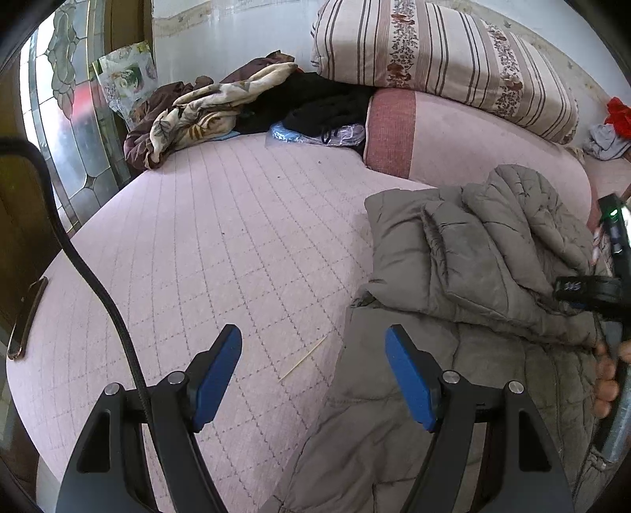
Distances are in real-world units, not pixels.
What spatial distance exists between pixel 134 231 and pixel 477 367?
48.0 centimetres

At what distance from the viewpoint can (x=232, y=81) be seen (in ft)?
1.745

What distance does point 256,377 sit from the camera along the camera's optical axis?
0.591 ft

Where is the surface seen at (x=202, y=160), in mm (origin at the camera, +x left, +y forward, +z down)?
(251, 473, -235)

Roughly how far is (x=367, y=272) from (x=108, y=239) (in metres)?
0.412

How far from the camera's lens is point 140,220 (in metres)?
0.333

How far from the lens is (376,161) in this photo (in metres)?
0.512

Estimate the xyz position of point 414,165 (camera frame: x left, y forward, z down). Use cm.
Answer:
(-22.0, 47.2, -22.0)

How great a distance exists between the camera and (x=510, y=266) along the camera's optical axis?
182 mm

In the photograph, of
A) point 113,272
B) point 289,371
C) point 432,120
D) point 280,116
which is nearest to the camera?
point 289,371

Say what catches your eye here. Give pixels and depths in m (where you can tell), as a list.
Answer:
- pink quilted mattress (221, 245): 0.292 m
- striped pillow (442, 59)

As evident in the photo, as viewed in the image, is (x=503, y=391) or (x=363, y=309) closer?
(x=503, y=391)

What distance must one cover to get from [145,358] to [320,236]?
0.249 meters

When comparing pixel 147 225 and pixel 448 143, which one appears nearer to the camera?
pixel 147 225

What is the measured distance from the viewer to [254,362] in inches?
7.47

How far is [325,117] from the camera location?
20.51 inches

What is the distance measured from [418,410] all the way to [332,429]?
0.283 feet

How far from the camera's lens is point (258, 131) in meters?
0.568
